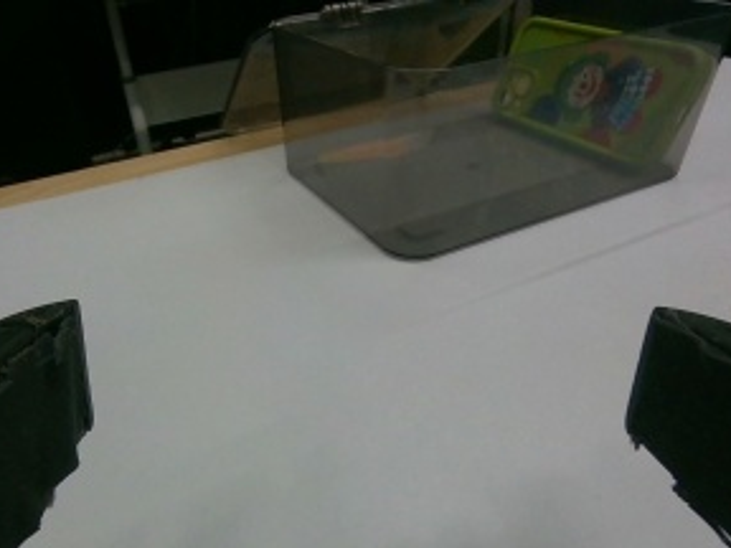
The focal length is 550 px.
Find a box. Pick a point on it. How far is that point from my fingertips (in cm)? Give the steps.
Where the fingertips would meet: pixel (354, 341), depth ≈ 11.4 cm
Box: pixel (480, 130), depth ≈ 26.6 cm
Forward = object depth − fingertip depth = 26.6 − 11.4 = 15.2 cm
Right of the fingertips ≈ 7.4 cm
Down from the fingertips ≈ -9.2 cm
Total distance = √(forward² + right² + down²) = √(15.2² + 7.4² + (-9.2)²) = 19.2 cm
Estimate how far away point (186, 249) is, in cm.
32.2
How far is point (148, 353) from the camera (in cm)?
24.9
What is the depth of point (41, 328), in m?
0.074
